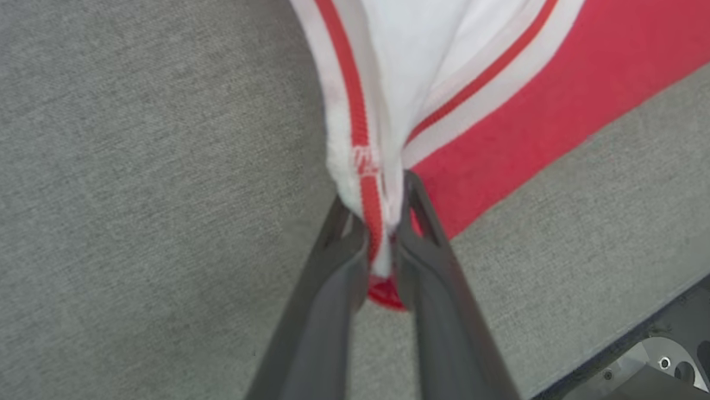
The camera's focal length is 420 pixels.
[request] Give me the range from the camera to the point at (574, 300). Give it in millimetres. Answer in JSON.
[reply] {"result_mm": 183}
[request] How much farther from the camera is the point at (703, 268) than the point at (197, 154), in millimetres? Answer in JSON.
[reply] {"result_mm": 54}
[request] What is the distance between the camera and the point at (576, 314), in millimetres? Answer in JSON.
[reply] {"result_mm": 185}
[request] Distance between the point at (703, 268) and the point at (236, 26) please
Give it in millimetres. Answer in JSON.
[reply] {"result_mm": 237}
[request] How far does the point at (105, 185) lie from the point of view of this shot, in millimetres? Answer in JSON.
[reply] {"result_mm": 141}
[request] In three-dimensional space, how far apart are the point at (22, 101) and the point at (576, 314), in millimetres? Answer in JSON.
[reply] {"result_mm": 227}
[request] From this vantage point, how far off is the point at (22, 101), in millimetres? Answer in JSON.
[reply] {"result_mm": 135}
